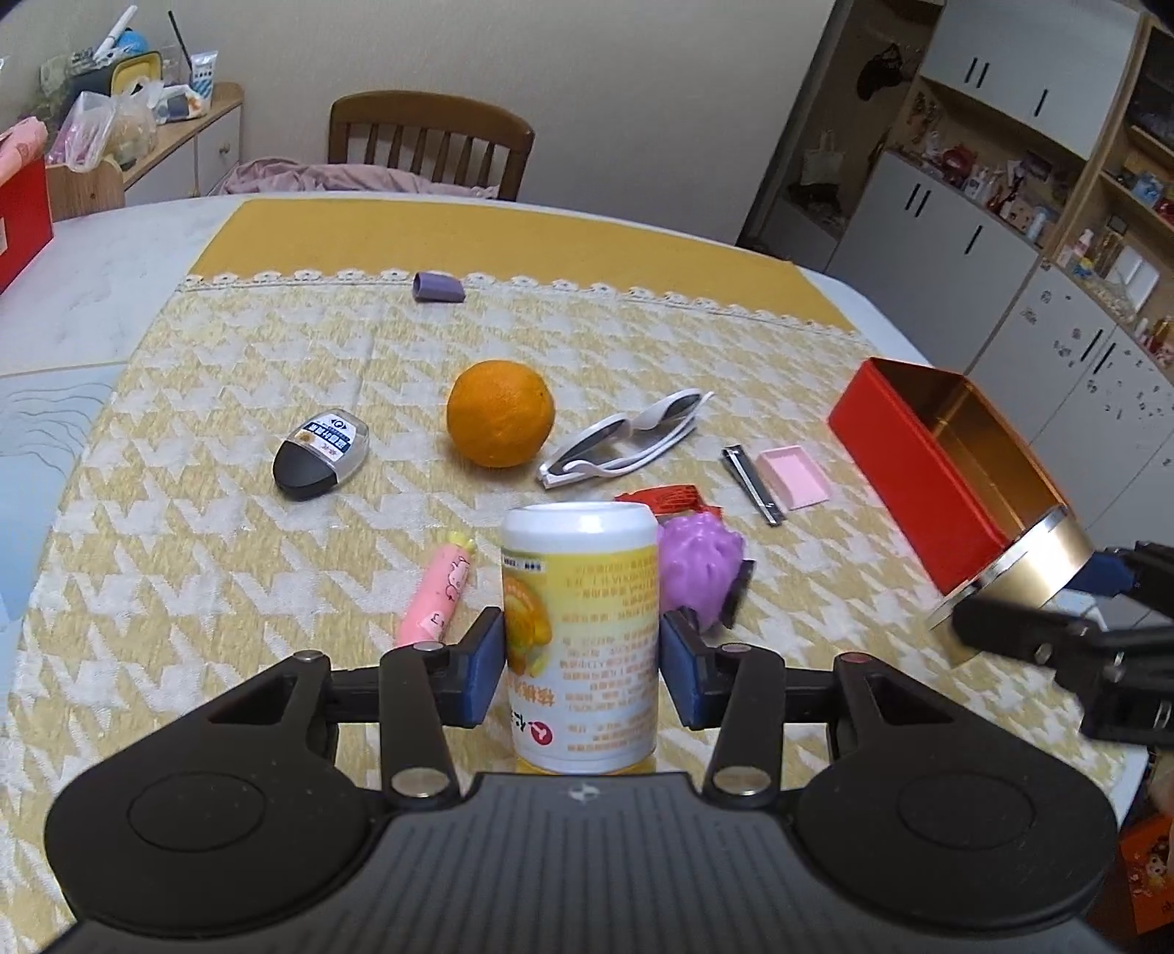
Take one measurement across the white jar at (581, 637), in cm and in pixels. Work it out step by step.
Physical size ≈ 3.6 cm
Edge pixels: (507, 638), (657, 636)
Size in pixels = √((657 - 507)² + (638 - 636)²) = 150 px
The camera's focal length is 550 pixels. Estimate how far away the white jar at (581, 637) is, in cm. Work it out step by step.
Depth = focal length · physical size / size in pixels = 550 · 3.6 / 150 = 13.2 cm
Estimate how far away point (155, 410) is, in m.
0.246
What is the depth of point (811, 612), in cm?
27.5
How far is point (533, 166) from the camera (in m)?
1.112
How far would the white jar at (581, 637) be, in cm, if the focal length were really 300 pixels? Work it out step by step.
Depth = focal length · physical size / size in pixels = 300 · 3.6 / 150 = 7.2 cm
